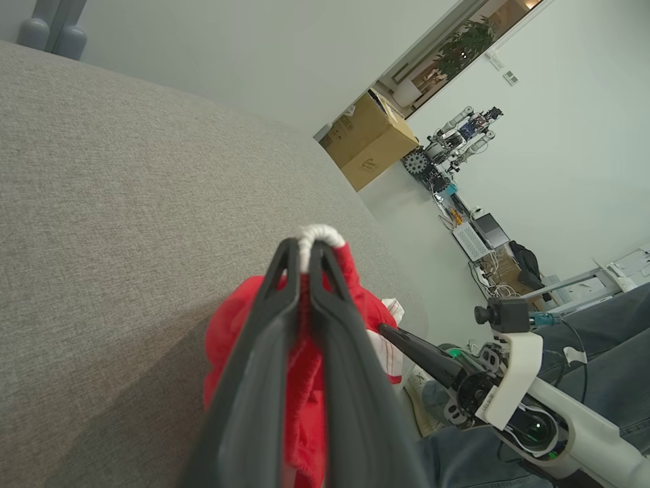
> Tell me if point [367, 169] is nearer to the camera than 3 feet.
no
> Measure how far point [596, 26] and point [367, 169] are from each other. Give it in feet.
9.3 feet or so.
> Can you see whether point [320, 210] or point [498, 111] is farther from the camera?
Probably point [498, 111].
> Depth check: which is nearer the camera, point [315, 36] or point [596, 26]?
Should be point [315, 36].
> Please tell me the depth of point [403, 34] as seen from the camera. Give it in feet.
Estimated at 3.2 feet.
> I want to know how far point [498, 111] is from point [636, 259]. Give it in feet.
About 5.5 feet, straight-line.
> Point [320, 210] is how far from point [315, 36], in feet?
Close to 1.9 feet.
